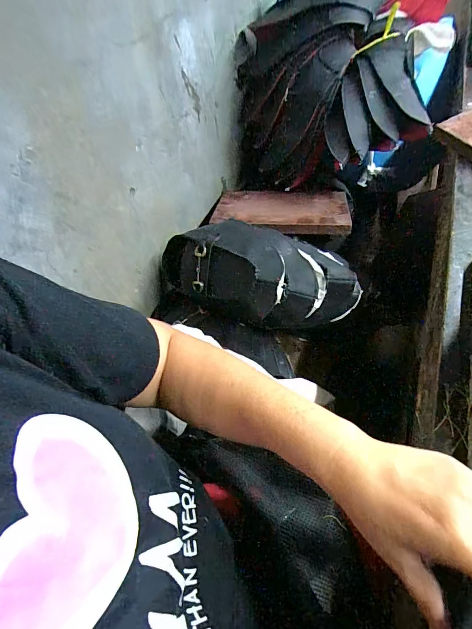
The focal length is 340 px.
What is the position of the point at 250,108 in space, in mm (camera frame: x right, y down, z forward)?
(42, -451, 806)

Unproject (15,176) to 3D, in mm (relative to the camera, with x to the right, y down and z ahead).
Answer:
(-232, -144, 415)

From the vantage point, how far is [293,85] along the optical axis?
2.253 ft

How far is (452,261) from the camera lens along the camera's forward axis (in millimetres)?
430

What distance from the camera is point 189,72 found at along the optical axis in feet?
2.087

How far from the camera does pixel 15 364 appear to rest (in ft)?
0.695

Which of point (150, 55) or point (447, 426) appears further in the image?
point (150, 55)

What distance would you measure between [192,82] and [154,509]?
68.6 cm

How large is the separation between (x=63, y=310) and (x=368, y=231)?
0.865 meters

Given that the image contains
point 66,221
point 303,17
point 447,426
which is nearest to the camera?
point 447,426

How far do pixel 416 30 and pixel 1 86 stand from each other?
0.686 m

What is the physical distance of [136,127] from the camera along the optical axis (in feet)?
1.848

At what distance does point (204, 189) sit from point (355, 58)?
0.377m

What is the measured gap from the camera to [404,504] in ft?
0.624

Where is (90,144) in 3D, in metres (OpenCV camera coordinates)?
(-0.178, -0.211, 0.482)

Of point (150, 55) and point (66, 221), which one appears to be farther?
point (150, 55)

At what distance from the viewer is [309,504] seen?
1.144 feet

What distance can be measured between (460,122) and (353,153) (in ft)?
0.589

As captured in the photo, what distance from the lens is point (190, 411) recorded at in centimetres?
33.4

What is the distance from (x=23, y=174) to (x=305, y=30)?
0.565 metres

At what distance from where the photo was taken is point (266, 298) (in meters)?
0.516

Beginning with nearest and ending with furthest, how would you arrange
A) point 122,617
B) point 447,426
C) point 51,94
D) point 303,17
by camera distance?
point 122,617
point 447,426
point 51,94
point 303,17

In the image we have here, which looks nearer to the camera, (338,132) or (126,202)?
(126,202)
